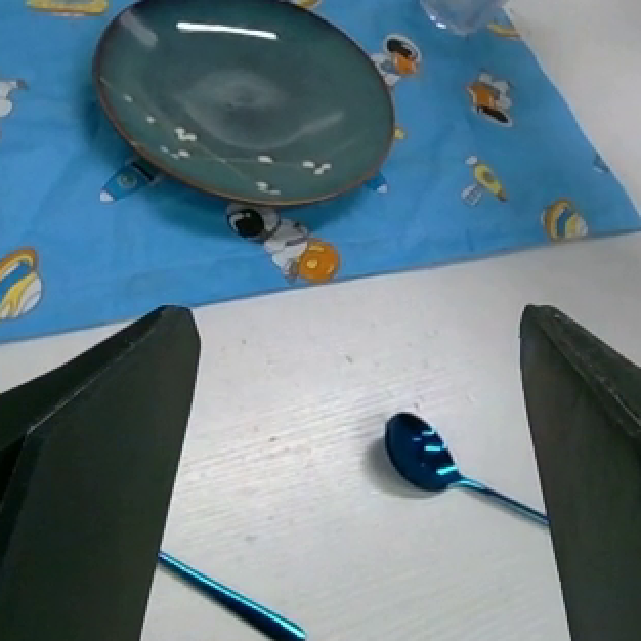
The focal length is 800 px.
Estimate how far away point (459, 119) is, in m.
0.666
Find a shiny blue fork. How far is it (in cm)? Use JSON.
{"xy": [248, 609], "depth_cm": 39.0}
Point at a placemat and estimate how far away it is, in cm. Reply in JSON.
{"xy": [13, 222], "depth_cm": 47.0}
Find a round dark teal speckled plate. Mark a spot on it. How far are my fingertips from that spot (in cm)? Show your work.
Where the fingertips would meet: pixel (353, 320), depth ≈ 14.9 cm
Round dark teal speckled plate: pixel (236, 89), depth ≈ 58.8 cm
Forward = object depth − fingertip depth = 58.8 − 14.9 = 43.9 cm
Right of the fingertips ≈ -10.3 cm
Down from the fingertips ≈ -12.2 cm
Straight-line distance = √(forward² + right² + down²) = √(43.9² + (-10.3)² + (-12.2)²) = 46.7 cm
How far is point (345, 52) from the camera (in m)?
0.629
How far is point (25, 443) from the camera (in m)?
0.084
